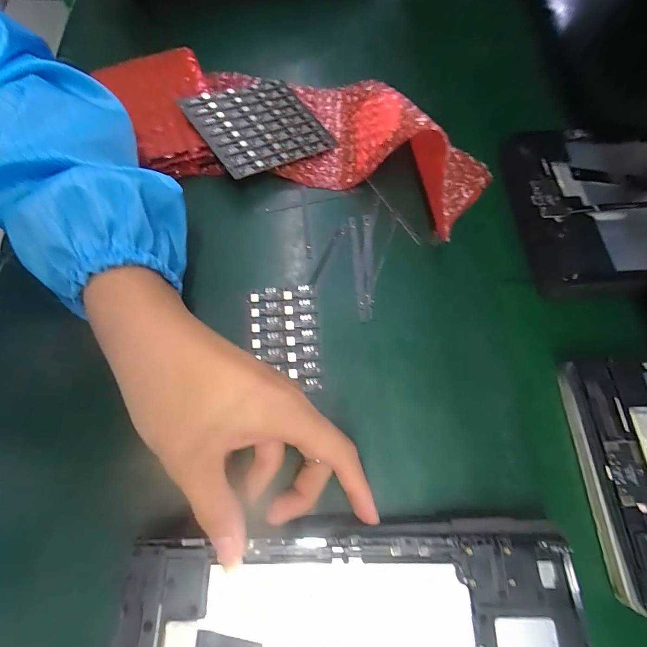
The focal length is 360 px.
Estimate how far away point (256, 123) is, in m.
0.312
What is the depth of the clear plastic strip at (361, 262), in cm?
28.5
